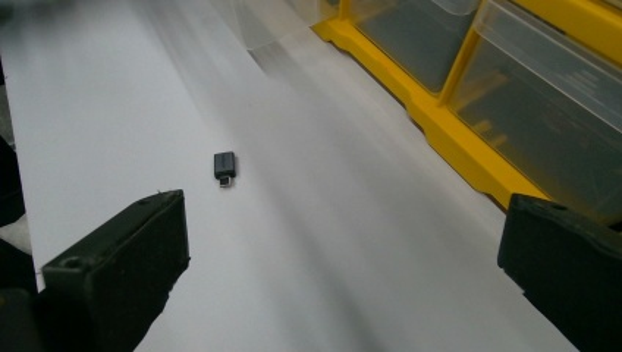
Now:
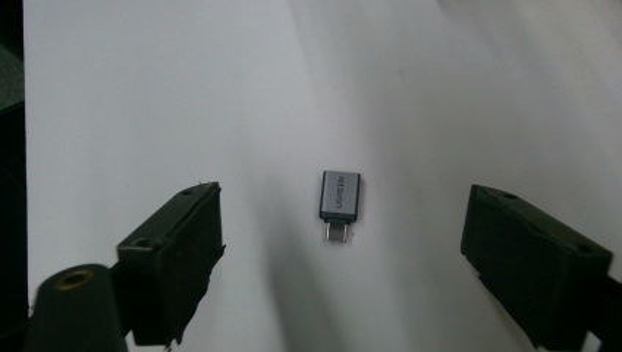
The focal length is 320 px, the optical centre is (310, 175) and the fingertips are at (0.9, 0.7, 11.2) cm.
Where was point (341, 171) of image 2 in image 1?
[222, 152]
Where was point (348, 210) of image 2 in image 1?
[229, 168]
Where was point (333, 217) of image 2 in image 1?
[222, 174]
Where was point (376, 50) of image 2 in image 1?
[234, 96]
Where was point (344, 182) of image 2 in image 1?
[225, 157]
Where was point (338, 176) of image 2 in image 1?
[221, 155]
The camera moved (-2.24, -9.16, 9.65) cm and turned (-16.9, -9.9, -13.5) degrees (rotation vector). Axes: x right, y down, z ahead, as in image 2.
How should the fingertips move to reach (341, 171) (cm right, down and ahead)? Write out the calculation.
Match in image 1: (222, 152)
Lens distortion: small
Without the rotation = (222, 152) rotated by (16.9, 9.9, 13.5) degrees = (294, 40)
Parallax in y = 40 - 171 = -131 px
Pixels from centre = 40 - 175 = -135 px
Depth = (focal length * move down - pixels from centre * move ahead) / parallax = (320 * (-9.16) - (-135) * 9.65) / (-131) = (-2931.2 - (-1302.75)) / (-131) = -1628.45 / (-131) = 12.4 cm
Right of the camera = (x - centre x) * depth / focal length = (341 - 310) * 12.4 / 320 = 1.2 cm
Down from the camera = (y - centre y) * depth / focal length = (171 - 175) * 12.4 / 320 = -0.2 cm
Offset = (right, down, depth) - fingertips = (1.2, -0.2, 12.4) - (0.9, 0.7, 11.2) = (0.3, -0.9, 1.2) cm
Is that point where the fingertips would close? maybe
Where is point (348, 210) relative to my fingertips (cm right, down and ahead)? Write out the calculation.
Match in image 1: (229, 168)
Lens distortion: small
Without the rotation = (229, 168) rotated by (16.9, 9.9, 13.5) degrees = (298, 59)
Parallax in y = 59 - 210 = -151 px
Pixels from centre = 59 - 175 = -116 px
Depth = (focal length * move down - pixels from centre * move ahead) / parallax = (320 * (-9.16) - (-116) * 9.65) / (-151) = (-2931.2 - (-1119.4)) / (-151) = -1811.8 / (-151) = 12.0 cm
Right of the camera = (x - centre x) * depth / focal length = (348 - 310) * 12.0 / 320 = 1.4 cm
Down from the camera = (y - centre y) * depth / focal length = (210 - 175) * 12.0 / 320 = 1.3 cm
Offset = (right, down, depth) - fingertips = (1.4, 1.3, 12.0) - (0.9, 0.7, 11.2) = (0.5, 0.6, 0.8) cm
Is that point where the fingertips would close? maybe
